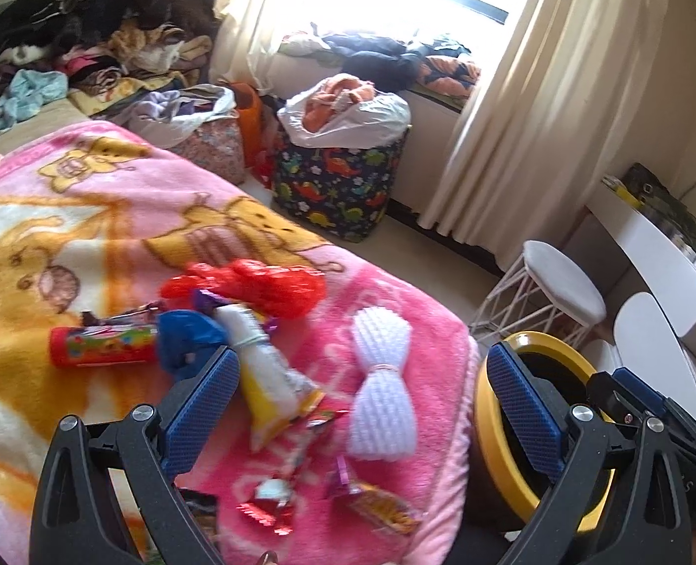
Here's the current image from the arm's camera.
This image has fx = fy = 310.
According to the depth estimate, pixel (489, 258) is 1.42m from the camera.
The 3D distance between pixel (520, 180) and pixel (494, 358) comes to 1.31m.
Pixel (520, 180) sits 1.12m from the camera.
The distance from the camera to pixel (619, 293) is 1.06m.
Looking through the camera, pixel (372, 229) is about 1.36m away.
